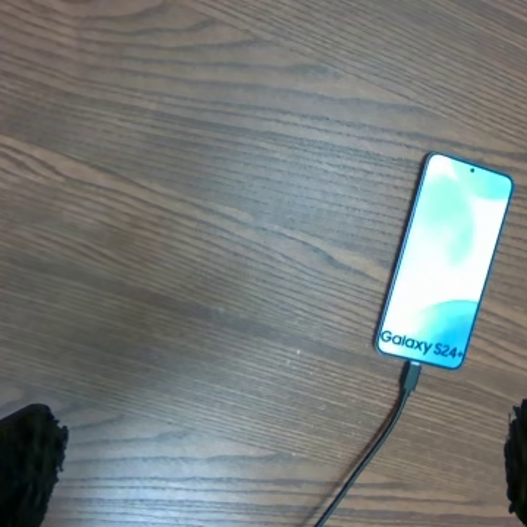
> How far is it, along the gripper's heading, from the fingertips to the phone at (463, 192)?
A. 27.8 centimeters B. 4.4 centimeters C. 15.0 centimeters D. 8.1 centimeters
A
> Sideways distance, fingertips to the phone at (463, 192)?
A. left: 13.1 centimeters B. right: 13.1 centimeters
B
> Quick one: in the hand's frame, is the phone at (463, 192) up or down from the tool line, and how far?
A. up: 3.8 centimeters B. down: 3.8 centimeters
B
